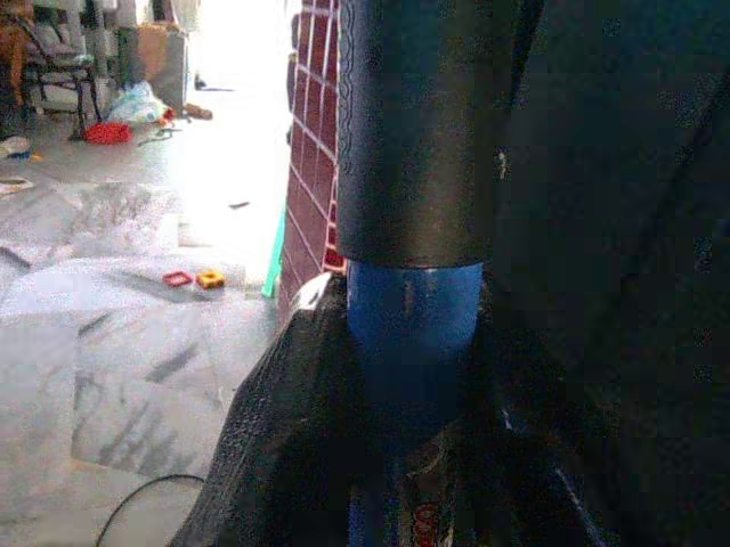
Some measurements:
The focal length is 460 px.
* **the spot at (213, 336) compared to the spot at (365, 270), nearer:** the spot at (365, 270)
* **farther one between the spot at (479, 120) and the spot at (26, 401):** the spot at (26, 401)
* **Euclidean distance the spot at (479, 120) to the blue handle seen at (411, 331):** 3 centimetres
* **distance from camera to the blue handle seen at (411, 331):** 6 centimetres
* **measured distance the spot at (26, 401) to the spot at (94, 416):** 16 centimetres
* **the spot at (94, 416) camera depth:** 103 centimetres
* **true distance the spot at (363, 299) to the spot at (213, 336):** 132 centimetres
